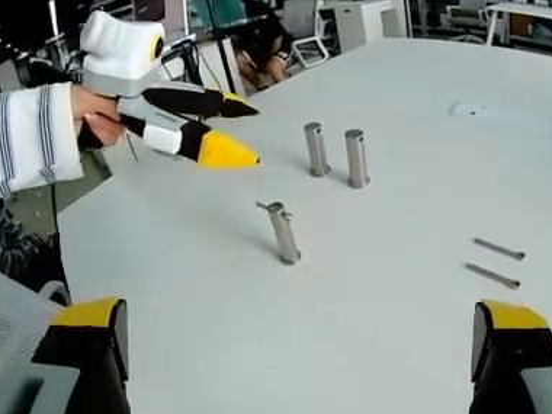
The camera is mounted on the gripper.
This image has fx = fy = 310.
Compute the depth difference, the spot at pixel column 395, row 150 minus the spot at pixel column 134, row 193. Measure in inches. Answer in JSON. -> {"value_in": -3.0}
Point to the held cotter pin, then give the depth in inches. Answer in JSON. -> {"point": null, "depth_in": null}
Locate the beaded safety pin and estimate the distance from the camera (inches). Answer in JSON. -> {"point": null, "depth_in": null}
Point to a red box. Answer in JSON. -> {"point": null}
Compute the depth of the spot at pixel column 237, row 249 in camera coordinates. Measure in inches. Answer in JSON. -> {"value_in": 12.1}
